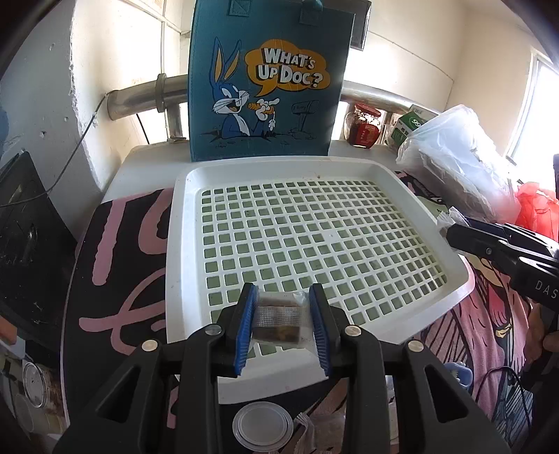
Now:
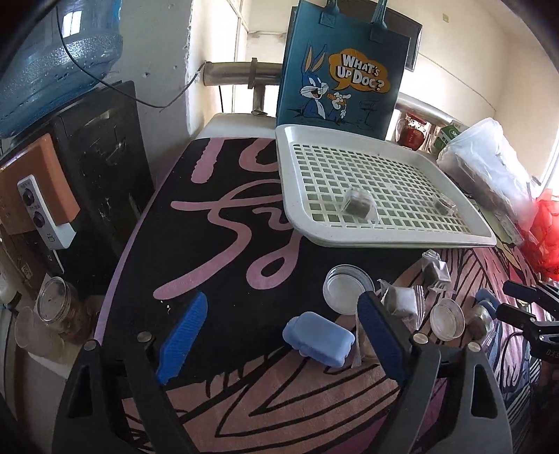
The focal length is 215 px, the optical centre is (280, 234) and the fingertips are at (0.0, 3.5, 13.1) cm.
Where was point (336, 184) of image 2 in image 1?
[251, 263]
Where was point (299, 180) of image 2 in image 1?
[198, 272]
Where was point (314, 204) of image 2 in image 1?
[217, 313]
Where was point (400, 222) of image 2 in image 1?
[341, 306]
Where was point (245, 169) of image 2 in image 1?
[144, 252]
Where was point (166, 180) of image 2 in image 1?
[71, 282]
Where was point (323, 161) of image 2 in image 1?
[238, 217]
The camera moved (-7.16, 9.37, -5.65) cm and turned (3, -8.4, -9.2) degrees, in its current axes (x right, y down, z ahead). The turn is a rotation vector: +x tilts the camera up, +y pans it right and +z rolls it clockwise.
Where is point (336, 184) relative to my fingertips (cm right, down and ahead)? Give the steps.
Match in image 1: (251, 263)
Lens distortion: small
Corrected for the turn = (251, 263) rotated by (-3, 8.4, 9.2) degrees = (277, 272)
Disparity in y = 272 - 184 = 88 px
Pixels from centre = 272 - 234 = 38 px
Depth = (focal length · move down - pixels from centre · move ahead) / disparity = (215 · 9.37 - 38 · (-5.65)) / 88 = (2014.55 - (-214.7)) / 88 = 2229.25 / 88 = 25.3 cm
Right of the camera ≈ 6.9 cm
Down from the camera ≈ -6.0 cm
From the fingertips = (right, down, depth) - fingertips = (6.9, -6.0, 25.3) - (0.0, 3.5, 13.1) = (6.9, -9.5, 12.2) cm
Between the fingers? no
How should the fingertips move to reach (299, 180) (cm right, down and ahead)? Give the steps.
Match in image 1: (198, 272)
Lens distortion: small
Corrected for the turn = (198, 272) rotated by (-3, 8.4, 9.2) degrees = (226, 271)
Disparity in y = 271 - 180 = 91 px
Pixels from centre = 271 - 234 = 37 px
Depth = (focal length · move down - pixels from centre · move ahead) / disparity = (215 · 9.37 - 37 · (-5.65)) / 91 = (2014.55 - (-209.05)) / 91 = 2223.6 / 91 = 24.4 cm
Right of the camera ≈ 2.2 cm
Down from the camera ≈ -6.3 cm
From the fingertips = (right, down, depth) - fingertips = (2.2, -6.3, 24.4) - (0.0, 3.5, 13.1) = (2.2, -9.8, 11.3) cm
Between the fingers? no
